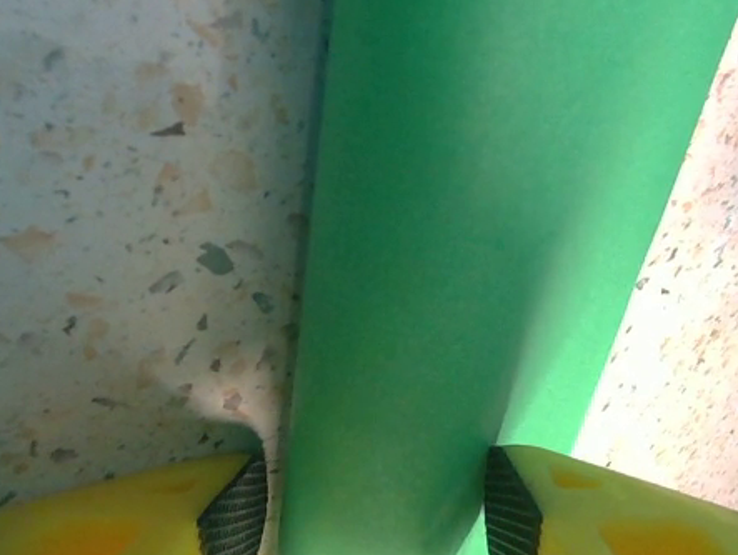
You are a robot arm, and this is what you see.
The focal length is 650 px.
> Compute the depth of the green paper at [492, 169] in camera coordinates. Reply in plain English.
About 0.071 meters from the camera.
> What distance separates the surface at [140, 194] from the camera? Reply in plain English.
About 0.063 meters from the camera.
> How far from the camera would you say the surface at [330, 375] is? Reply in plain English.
0.082 meters from the camera.
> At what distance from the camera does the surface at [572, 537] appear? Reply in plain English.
Maybe 0.066 meters.
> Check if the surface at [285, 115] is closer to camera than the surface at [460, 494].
Yes.
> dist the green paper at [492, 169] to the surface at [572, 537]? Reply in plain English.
I'd say 0.038 meters.
